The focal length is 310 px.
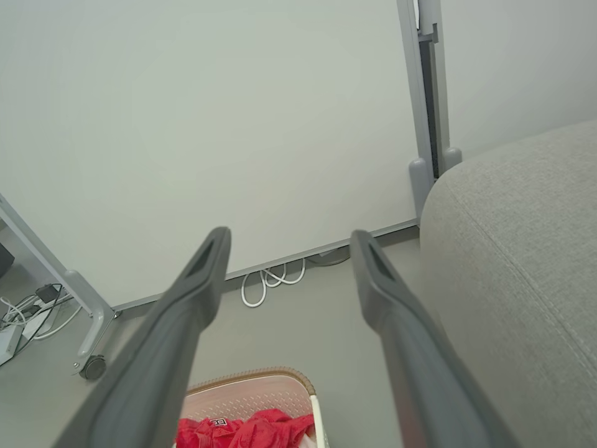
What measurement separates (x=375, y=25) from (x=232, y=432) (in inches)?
28.37

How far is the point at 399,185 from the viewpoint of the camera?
0.73 m

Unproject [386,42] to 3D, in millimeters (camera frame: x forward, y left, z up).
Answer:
(562, -165, 343)

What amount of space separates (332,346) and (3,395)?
98.6cm

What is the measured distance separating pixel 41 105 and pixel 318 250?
0.69 meters

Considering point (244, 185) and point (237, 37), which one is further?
point (244, 185)

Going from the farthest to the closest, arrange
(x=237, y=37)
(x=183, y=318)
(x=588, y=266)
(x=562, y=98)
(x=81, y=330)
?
(x=81, y=330) → (x=562, y=98) → (x=237, y=37) → (x=588, y=266) → (x=183, y=318)

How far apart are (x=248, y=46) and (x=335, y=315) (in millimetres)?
597

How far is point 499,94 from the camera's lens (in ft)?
2.05

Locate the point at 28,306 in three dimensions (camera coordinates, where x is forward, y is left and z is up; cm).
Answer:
(113.7, 106.6, -32.6)

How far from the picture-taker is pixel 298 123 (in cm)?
63.2

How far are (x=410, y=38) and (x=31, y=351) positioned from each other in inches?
55.50

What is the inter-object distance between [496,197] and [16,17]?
32.36 inches

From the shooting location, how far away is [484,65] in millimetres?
591

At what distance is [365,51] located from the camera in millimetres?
569

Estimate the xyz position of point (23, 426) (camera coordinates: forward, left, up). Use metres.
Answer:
(0.715, 0.698, -0.516)

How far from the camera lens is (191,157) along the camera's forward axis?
65.8 cm

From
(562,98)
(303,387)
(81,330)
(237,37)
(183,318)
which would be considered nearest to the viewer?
(183,318)

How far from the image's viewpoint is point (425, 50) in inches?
22.78

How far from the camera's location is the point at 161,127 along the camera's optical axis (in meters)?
0.62

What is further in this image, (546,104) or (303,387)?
(546,104)

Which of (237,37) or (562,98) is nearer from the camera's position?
(237,37)

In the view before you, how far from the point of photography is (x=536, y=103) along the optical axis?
636mm
